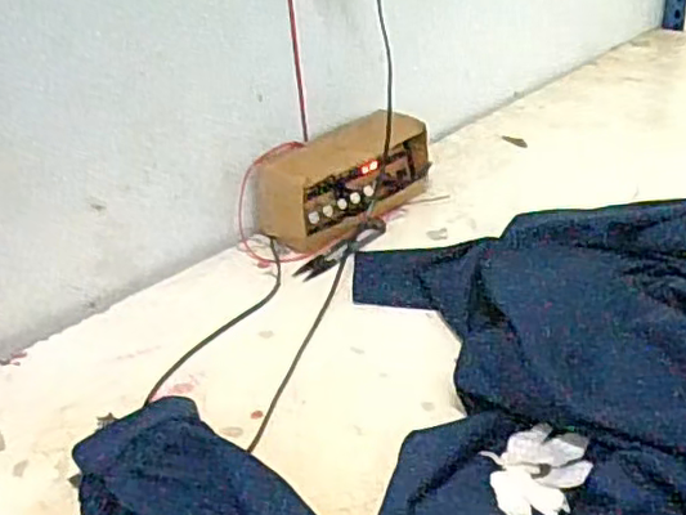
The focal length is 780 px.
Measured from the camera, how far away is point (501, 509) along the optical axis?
1.497 feet

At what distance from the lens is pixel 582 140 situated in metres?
0.922

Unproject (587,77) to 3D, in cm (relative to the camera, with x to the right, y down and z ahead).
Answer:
(33.9, -24.9, 107.4)

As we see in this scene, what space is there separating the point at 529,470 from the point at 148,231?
408 mm

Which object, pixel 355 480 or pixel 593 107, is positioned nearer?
pixel 355 480

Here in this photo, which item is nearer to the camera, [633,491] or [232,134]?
[633,491]

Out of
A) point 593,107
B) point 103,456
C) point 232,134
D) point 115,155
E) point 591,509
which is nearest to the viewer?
point 591,509

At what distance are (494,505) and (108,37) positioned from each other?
19.16 inches

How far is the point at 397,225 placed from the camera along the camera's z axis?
0.774 m

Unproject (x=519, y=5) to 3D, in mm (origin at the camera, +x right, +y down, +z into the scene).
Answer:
(229, -327, 1009)

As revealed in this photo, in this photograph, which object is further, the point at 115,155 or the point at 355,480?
the point at 115,155

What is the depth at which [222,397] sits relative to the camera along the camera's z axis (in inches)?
23.24

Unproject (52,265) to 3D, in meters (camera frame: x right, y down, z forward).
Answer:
(-0.240, 0.007, 0.656)

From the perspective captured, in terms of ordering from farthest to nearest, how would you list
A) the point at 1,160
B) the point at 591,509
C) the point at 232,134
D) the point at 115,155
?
the point at 232,134
the point at 115,155
the point at 1,160
the point at 591,509

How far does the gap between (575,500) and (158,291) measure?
1.374ft

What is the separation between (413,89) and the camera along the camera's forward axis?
899mm

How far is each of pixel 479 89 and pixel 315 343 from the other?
493 millimetres

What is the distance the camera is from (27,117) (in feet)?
2.053

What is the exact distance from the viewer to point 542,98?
102.8 cm

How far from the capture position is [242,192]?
30.08 inches

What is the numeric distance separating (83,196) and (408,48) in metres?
0.405

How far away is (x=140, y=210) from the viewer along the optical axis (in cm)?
71.1

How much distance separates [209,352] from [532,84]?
63.8 cm
